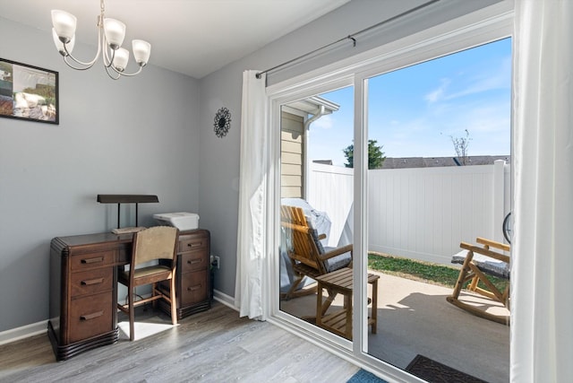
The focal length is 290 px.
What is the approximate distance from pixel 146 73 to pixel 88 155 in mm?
1078

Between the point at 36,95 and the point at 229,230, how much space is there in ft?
6.91

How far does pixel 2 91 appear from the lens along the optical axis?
2391 mm

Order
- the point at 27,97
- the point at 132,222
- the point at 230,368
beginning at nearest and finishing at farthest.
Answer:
the point at 230,368 → the point at 27,97 → the point at 132,222

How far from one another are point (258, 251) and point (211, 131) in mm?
1588

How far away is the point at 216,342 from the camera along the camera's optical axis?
8.00 feet

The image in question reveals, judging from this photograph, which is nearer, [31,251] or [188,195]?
[31,251]

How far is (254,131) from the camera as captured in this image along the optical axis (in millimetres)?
2754

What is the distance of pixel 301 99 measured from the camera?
2635 millimetres

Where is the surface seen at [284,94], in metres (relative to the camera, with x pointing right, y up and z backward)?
(-0.02, 0.90, -2.74)

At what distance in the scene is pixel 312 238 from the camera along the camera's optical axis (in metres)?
2.61

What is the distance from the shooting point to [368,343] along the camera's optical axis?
2.15 m

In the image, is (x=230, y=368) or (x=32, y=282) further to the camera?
(x=32, y=282)

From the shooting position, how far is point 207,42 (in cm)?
278

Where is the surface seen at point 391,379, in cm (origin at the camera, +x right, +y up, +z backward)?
(70, -124, -195)

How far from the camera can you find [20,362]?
6.97 ft

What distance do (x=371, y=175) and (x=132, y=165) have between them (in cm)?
248

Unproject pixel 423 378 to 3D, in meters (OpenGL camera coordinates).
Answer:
(0.87, -1.19, -1.87)

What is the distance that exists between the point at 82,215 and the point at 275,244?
1.87 metres

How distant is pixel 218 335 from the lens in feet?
8.34

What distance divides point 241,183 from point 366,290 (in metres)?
1.50

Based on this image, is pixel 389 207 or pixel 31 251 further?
pixel 31 251

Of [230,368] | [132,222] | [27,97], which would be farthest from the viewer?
[132,222]
